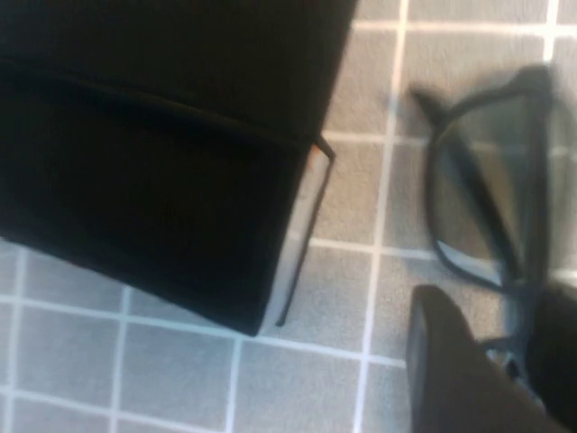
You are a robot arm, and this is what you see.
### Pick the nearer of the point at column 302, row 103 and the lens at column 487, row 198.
the point at column 302, row 103

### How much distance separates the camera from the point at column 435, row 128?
19.5 cm

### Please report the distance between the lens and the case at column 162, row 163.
17.9 cm

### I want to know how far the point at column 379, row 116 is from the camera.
19.9 cm

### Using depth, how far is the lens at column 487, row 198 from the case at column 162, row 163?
11.2 cm

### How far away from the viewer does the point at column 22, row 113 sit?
19.1 cm

